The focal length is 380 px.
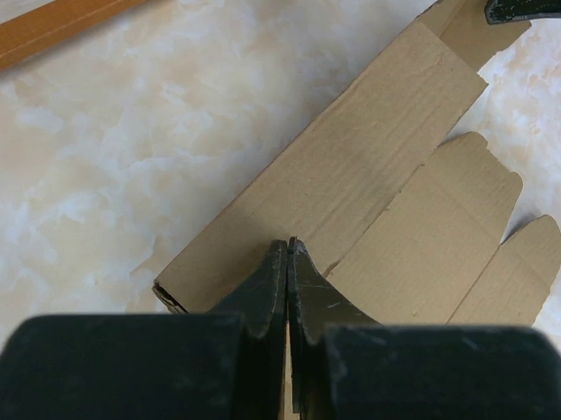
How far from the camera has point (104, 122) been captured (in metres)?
0.23

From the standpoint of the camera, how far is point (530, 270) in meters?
0.27

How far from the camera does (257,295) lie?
0.09 metres

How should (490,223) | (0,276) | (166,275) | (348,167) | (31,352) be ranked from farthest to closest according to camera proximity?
1. (490,223)
2. (0,276)
3. (348,167)
4. (166,275)
5. (31,352)

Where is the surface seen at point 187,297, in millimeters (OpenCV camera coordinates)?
(-33, 31, 138)

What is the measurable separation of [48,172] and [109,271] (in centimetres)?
6.9

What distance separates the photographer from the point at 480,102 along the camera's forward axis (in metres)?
0.29

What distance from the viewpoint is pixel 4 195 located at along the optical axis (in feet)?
0.71

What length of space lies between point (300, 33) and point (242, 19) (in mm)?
42

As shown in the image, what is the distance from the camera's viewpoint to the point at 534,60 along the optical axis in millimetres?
312

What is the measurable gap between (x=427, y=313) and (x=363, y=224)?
0.436 feet

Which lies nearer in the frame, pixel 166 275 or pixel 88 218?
pixel 166 275

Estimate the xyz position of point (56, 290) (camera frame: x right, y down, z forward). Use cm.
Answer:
(-12.6, 4.5, 21.5)

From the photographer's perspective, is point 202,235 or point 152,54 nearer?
point 202,235

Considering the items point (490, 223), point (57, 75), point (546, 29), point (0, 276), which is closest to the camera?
point (0, 276)

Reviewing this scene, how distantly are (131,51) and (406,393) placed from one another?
26.8cm

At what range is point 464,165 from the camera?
0.28m

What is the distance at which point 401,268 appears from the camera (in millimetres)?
256

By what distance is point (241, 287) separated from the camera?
0.10 meters

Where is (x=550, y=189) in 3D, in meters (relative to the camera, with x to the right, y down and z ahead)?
(0.212, -0.016, 0.293)

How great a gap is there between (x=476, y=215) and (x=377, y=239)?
80mm

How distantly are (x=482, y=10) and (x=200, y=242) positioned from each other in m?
0.20
